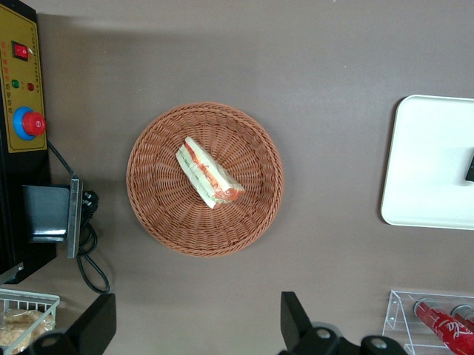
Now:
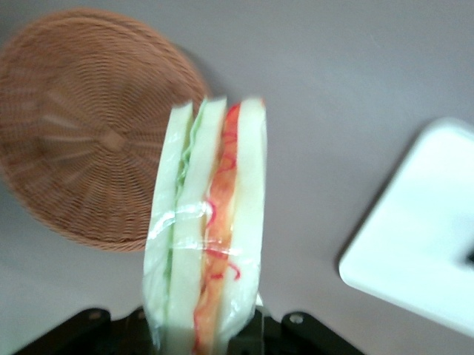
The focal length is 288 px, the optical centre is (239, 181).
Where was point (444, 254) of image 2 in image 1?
[449, 179]
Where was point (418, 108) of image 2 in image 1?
[386, 92]
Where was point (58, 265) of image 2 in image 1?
[184, 287]
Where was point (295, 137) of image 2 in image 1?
[318, 137]
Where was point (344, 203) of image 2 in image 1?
[366, 168]
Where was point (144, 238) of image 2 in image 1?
[246, 236]
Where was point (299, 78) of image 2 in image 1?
[307, 100]
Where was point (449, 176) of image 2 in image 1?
[425, 126]
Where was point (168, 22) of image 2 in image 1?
[219, 97]
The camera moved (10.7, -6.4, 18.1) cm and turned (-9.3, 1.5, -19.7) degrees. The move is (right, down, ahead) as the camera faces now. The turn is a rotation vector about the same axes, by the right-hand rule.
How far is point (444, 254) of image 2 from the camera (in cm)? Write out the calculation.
Same point in image 1: (449, 179)
Lens distortion: small
Without the rotation = (449, 179) rotated by (9.3, -1.5, 19.7) degrees = (433, 202)
Parallax in y = 202 - 254 = -52 px
Pixels from centre = 202 - 181 = 21 px
Depth = (focal length × move down - pixels from centre × move ahead) / parallax = (288 × (-6.4) - 21 × 18.1) / (-52) = (-1843.2 - 380.1) / (-52) = -2223.3 / (-52) = 42.8 cm
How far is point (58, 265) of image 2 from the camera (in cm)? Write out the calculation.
Same point in image 1: (184, 287)
Lens distortion: small
Without the rotation = (184, 287) rotated by (9.3, -1.5, 19.7) degrees = (155, 213)
Parallax in x = 155 - 58 = 97 px
Pixels from centre = 155 - 239 = -84 px
Depth = (focal length × move right - pixels from centre × move ahead) / parallax = (288 × 10.7 - (-84) × 18.1) / 97 = (3081.6 - (-1520.4)) / 97 = 4602 / 97 = 47.4 cm
